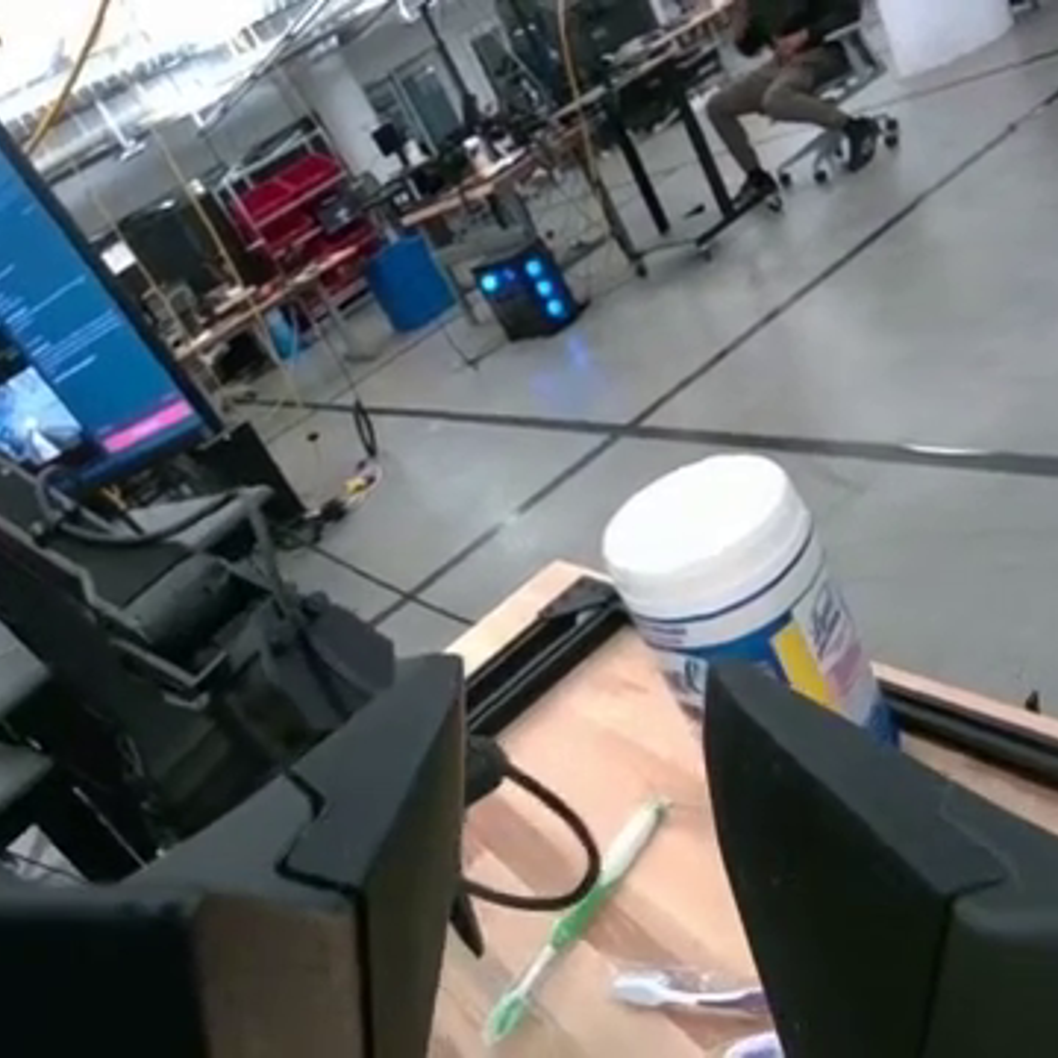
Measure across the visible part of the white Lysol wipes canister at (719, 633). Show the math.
True span ≈ 10.0 cm
Opposite edges: (658, 659), (834, 585)
Span in the image = √((834 - 658)² + (659 - 585)²) = 191 px
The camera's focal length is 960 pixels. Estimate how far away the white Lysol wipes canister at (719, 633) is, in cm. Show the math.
Distance from the camera = focal length · true span / span in the image = 960 · 10.0 / 191 = 50.3 cm
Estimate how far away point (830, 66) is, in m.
4.865
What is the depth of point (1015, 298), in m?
3.018
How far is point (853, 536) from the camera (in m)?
2.373
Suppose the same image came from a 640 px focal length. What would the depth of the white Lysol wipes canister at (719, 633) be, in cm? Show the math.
Distance from the camera = focal length · true span / span in the image = 640 · 10.0 / 191 = 33.5 cm
